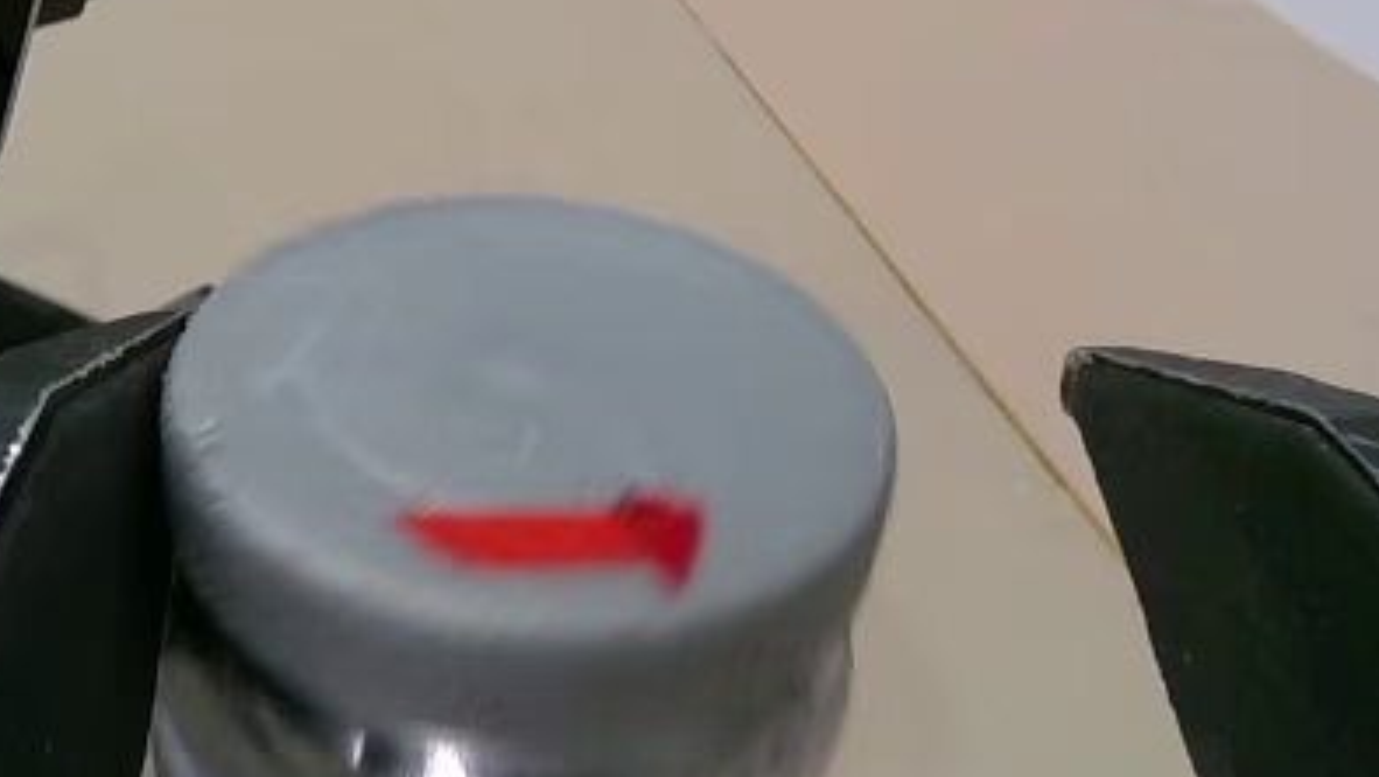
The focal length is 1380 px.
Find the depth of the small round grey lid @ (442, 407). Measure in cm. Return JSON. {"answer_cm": 8.2}
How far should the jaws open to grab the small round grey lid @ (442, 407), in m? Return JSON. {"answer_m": 0.043}
